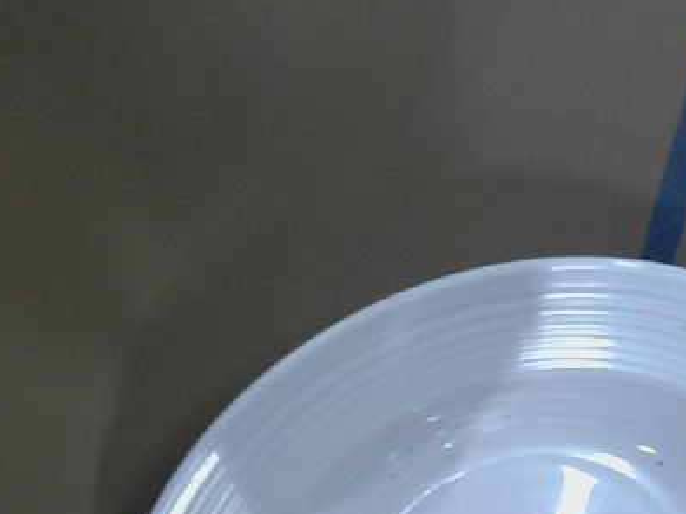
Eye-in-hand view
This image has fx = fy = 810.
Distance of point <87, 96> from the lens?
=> Approximately 214mm.
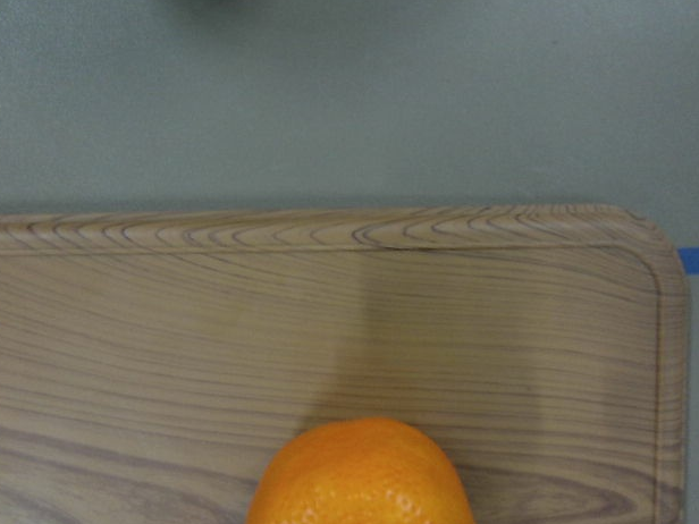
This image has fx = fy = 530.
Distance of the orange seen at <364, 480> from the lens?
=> Approximately 144mm.
